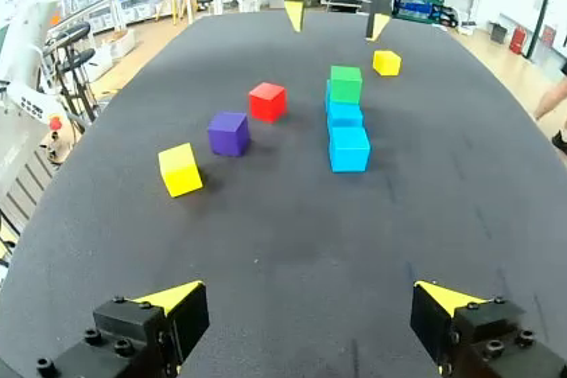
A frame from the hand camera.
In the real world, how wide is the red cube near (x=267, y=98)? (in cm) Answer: My estimate is 4.0 cm.
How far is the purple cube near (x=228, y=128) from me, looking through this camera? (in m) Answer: Around 0.244 m.
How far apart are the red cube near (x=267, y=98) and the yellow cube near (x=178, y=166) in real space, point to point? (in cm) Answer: Approximately 11.9 cm.
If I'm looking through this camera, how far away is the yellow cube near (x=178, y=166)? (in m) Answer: Close to 0.210 m.
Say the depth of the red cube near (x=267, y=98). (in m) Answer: Depth: 0.282 m.
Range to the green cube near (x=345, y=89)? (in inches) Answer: Depth: 10.6 in.
